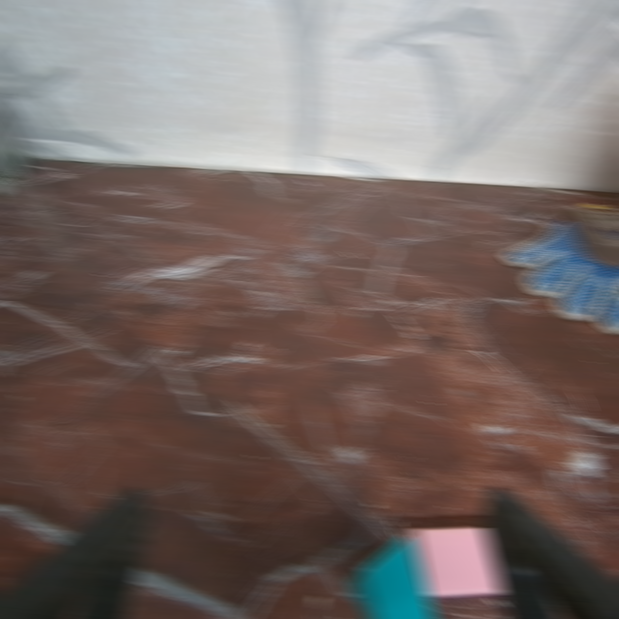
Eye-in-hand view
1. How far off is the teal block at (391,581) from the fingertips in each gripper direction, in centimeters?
right by 3.9 / down by 10.5 / forward by 3.6
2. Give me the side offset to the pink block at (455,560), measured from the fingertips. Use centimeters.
right by 8.0
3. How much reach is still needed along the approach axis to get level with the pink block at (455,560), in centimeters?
5.3
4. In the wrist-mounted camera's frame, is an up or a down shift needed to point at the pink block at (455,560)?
down
